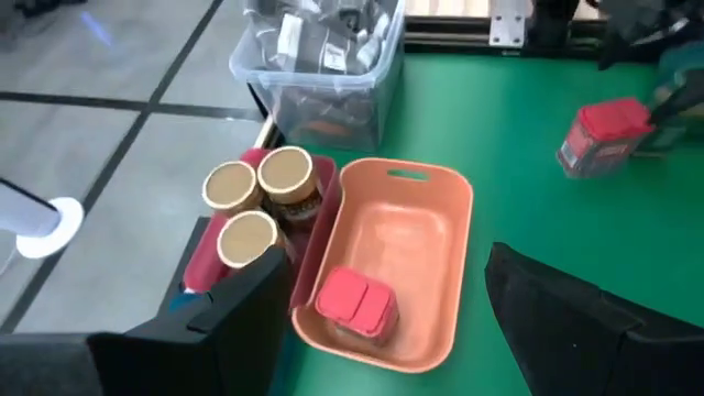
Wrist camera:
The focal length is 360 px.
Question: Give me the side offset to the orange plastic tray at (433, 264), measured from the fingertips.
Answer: right 79 millimetres

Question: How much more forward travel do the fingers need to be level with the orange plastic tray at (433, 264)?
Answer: 263 millimetres

